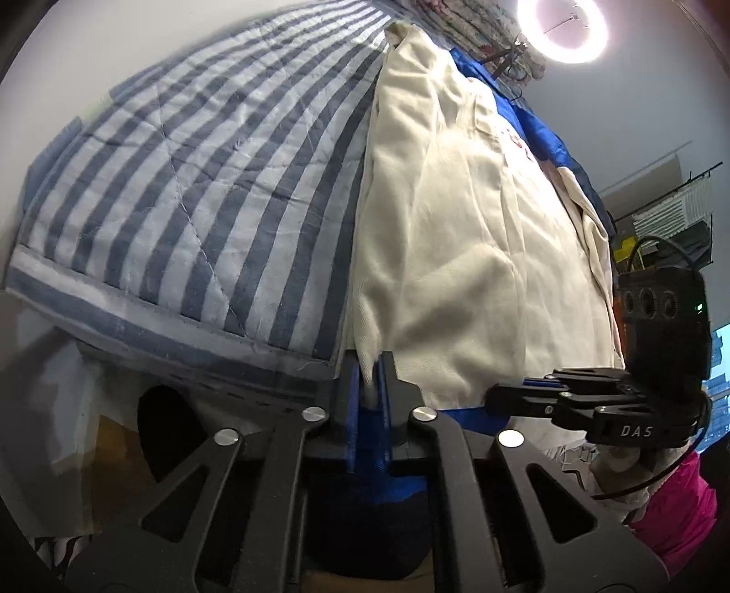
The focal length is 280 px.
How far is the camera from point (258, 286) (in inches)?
5.06

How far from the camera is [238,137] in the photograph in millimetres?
147

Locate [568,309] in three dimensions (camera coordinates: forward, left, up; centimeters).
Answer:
(33.8, -30.2, -2.8)

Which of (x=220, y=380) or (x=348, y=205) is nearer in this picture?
(x=220, y=380)

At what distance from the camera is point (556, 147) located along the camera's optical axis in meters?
0.498

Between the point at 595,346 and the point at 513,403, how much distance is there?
0.386 meters

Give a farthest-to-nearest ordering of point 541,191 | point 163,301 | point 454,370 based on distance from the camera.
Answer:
point 541,191 > point 454,370 > point 163,301

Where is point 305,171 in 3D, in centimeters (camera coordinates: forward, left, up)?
(16.4, 3.6, 7.5)

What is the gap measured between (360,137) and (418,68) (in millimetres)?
141

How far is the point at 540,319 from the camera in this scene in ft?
0.911

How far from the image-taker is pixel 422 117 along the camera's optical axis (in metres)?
0.218

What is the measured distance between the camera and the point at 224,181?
0.134 m

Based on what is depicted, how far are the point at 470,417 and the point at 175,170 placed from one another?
0.775ft

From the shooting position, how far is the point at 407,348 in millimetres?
157

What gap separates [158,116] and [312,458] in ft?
0.661

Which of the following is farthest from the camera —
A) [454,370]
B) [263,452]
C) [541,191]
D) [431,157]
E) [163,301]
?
[541,191]

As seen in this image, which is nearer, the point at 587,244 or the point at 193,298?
the point at 193,298

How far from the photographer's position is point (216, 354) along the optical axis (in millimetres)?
114

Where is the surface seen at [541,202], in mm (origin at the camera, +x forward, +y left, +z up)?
(414, -317, 157)

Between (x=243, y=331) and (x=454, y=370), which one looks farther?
(x=454, y=370)

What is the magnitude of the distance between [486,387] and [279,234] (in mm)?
162

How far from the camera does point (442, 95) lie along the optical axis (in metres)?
0.268

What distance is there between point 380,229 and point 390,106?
12.7 cm
